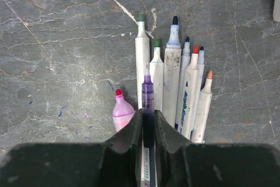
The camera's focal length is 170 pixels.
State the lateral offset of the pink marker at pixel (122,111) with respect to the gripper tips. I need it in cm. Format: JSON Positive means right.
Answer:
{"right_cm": -2.6}
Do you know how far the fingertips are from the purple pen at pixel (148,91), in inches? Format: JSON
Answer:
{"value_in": 1.4}
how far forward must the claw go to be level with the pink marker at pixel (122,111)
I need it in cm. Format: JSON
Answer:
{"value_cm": 0.7}
